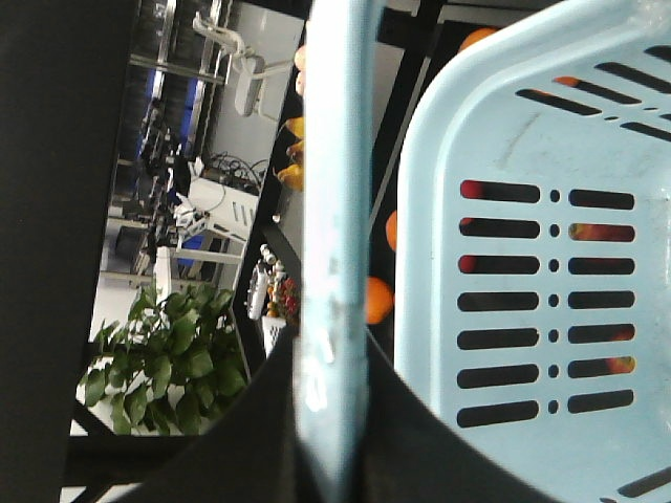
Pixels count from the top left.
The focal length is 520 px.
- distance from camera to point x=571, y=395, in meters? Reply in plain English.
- Seen from the camera, point x=571, y=395 lies at a depth of 0.248 meters.
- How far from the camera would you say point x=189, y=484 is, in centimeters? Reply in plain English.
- Point x=189, y=484 sits 6.0 centimeters from the camera.
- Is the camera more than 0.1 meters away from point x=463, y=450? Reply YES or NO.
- NO
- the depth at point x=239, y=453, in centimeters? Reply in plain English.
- From the lens, point x=239, y=453 is about 6.8 centimeters away.
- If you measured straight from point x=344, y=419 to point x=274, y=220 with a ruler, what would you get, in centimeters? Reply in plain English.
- The real-world distance between point x=344, y=419 and point x=274, y=220 is approximately 176.3 centimeters.
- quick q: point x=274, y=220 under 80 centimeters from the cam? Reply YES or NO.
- NO
